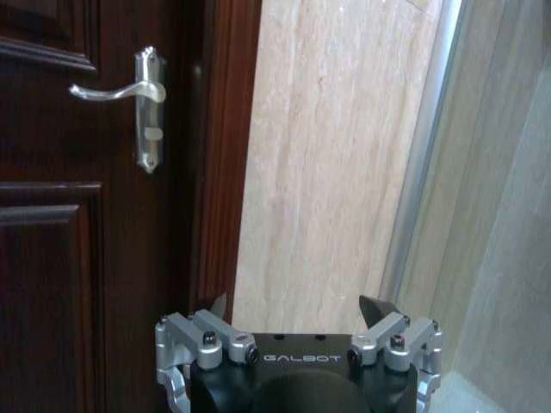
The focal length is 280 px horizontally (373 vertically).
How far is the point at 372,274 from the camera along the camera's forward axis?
76.9 cm

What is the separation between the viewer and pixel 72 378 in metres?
0.503

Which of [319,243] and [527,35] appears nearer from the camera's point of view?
[319,243]

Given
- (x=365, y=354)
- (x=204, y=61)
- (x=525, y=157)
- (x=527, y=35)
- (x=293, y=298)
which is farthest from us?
(x=525, y=157)

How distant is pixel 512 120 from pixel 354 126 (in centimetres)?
95.8

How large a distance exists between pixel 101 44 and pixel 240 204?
0.275m

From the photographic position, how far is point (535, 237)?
1.195 metres

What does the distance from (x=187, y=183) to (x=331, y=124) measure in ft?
0.957

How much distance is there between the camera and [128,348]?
0.544 metres

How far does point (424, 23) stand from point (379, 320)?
0.678 metres

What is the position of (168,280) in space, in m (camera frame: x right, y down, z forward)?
(-0.217, 0.104, 0.547)

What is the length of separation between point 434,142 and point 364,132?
0.743 feet

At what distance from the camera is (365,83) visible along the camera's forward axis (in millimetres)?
593

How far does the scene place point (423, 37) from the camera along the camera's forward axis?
2.184 ft

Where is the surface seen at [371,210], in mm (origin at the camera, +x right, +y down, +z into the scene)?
(228, 2, 701)

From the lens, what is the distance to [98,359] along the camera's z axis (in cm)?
51.9

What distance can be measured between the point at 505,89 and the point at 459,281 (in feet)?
1.959

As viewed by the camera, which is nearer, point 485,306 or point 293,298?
point 293,298

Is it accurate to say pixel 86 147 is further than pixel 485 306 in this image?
No

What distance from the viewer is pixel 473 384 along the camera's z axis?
1.357m

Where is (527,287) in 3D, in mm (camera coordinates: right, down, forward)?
(1069, 254, 1212)

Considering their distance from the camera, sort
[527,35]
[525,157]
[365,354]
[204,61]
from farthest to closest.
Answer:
[525,157] > [527,35] > [204,61] > [365,354]

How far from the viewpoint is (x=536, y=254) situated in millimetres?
1188
